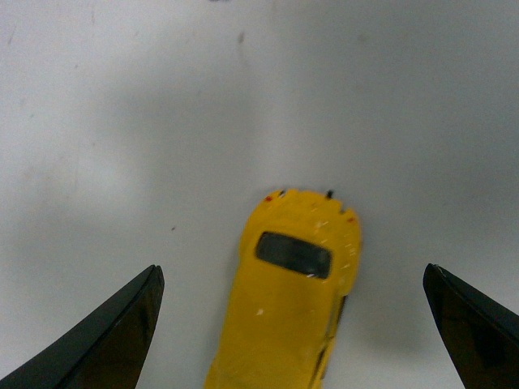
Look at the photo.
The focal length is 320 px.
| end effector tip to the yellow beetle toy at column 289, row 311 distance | 1.4 centimetres |
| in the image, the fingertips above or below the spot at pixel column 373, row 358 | above |
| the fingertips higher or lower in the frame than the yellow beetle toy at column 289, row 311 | higher |
